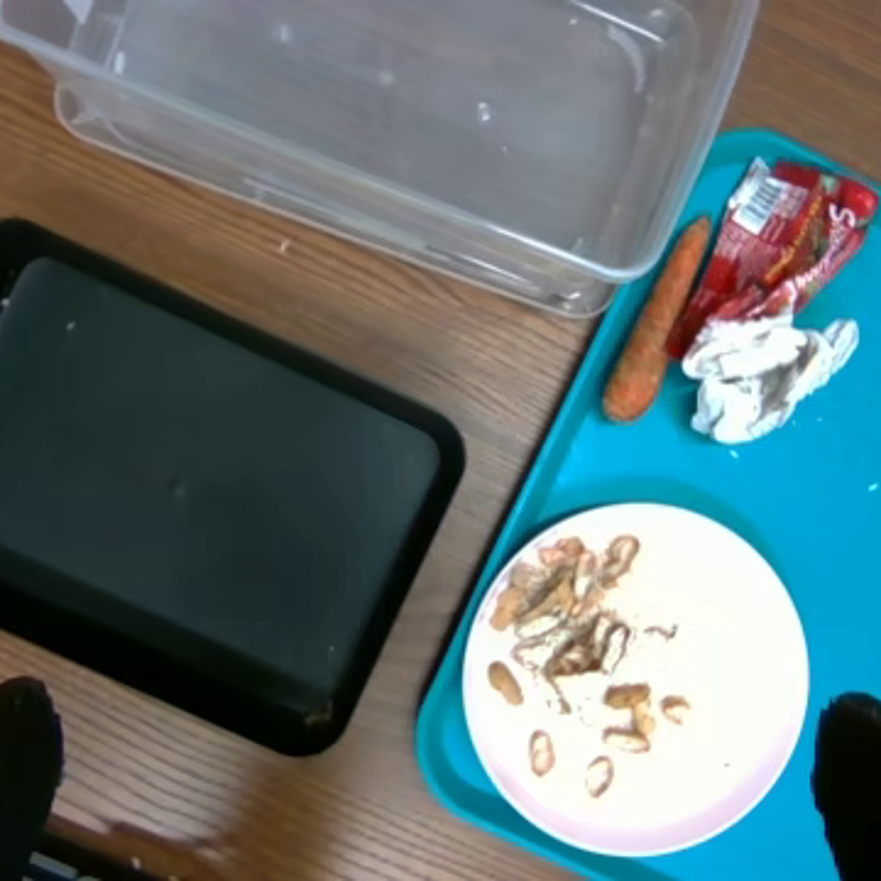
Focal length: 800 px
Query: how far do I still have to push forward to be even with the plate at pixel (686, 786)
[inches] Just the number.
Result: 9.3
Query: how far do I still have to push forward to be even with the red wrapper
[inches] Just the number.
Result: 14.9
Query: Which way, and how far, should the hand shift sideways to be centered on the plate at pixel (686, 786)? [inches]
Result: 5.3 to the right
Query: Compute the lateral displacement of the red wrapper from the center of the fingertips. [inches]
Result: 7.8 to the right
